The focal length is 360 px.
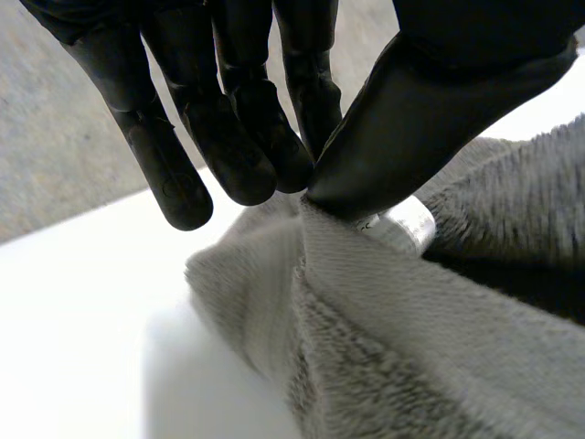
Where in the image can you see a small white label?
(409, 222)

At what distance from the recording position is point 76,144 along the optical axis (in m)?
0.506

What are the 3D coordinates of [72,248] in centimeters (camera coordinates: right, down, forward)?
(-24.6, 2.9, 39.8)

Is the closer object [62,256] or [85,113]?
[62,256]

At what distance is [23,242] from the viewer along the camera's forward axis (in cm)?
47.4

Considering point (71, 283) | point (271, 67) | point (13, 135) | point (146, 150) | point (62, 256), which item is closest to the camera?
point (146, 150)

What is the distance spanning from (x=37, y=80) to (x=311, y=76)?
496mm

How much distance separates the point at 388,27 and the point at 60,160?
0.609 m

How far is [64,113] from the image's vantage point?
0.491 metres

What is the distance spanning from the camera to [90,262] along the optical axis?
0.343 meters

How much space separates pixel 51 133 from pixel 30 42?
0.112 m

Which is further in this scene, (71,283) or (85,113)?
(85,113)

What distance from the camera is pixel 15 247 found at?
466 mm

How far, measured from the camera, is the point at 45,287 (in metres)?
0.315

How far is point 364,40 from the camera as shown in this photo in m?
0.664

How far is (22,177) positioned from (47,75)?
142 mm

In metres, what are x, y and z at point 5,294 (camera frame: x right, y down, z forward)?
(-0.261, 0.065, 0.323)

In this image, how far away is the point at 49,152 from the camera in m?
0.495
